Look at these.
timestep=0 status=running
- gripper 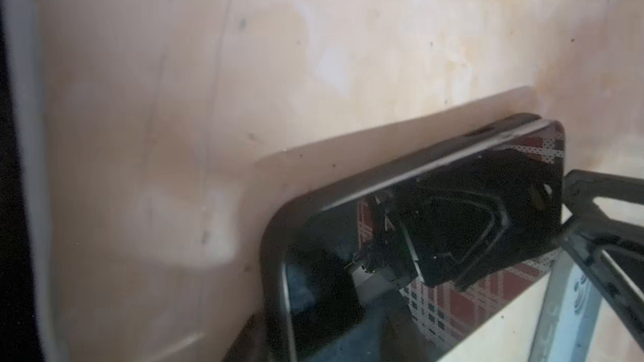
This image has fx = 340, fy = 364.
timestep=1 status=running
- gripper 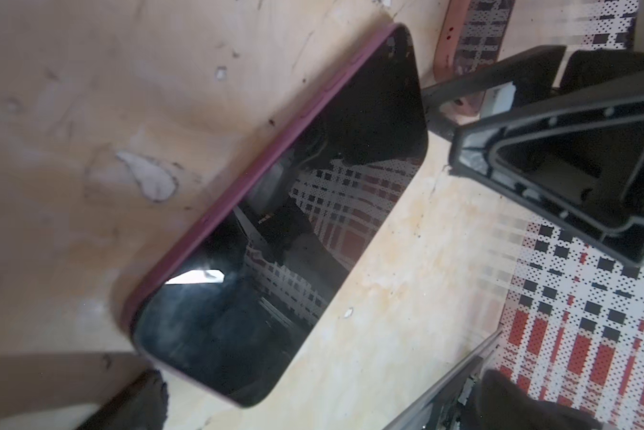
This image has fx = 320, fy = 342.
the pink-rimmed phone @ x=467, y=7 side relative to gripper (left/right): Right
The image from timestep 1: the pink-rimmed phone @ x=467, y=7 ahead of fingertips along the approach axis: 0.14 m
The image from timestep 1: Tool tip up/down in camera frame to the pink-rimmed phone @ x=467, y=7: Up
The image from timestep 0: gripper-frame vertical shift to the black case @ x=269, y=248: Up by 0.02 m
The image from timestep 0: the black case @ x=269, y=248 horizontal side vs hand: Left
